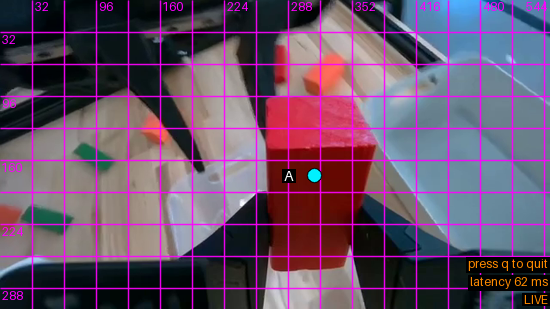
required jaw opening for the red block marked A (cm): 2.9
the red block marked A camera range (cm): 7.8
